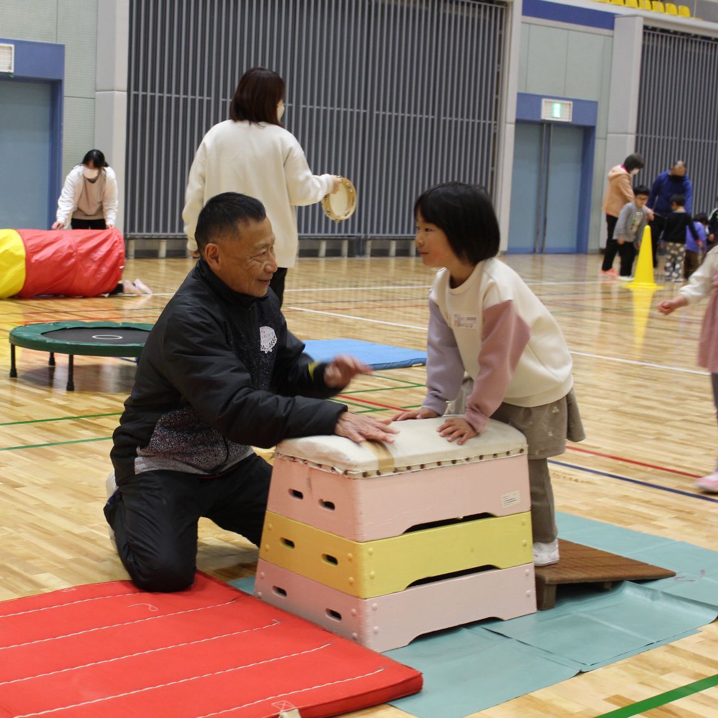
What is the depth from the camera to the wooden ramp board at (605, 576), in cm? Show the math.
Opposite edges: (537, 609), (675, 573)
Physical size across the view ~ 40.1 cm
Apparent size = sqrt((675 - 537)**2 + (609 - 573)**2) = 143 px
Focal length ~ 1140 px
Distance = focal length * physical size / apparent size = 1140 * 40.1 / 143 = 319.7 cm
